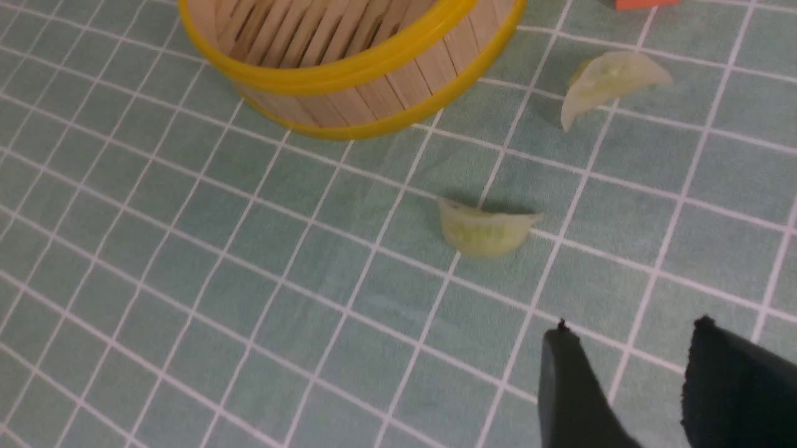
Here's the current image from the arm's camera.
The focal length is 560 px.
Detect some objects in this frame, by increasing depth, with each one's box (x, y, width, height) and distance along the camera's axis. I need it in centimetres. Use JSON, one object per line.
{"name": "yellow lemon wedge", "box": [438, 198, 104, 60], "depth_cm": 29.8}
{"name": "yellow lemon wedge", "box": [561, 51, 112, 80], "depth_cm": 30.3}
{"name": "wooden basket", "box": [179, 0, 347, 139], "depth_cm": 30.6}

